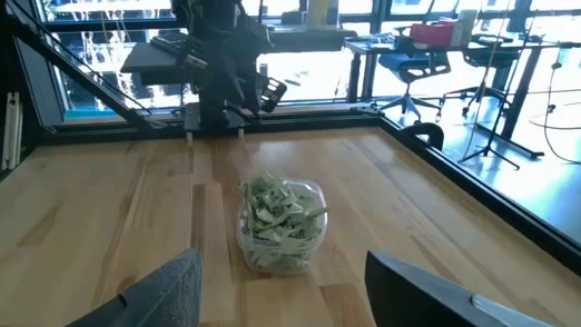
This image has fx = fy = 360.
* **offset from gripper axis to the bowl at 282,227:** 0.020m right, 0.110m down
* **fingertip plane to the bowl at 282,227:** 0.265m
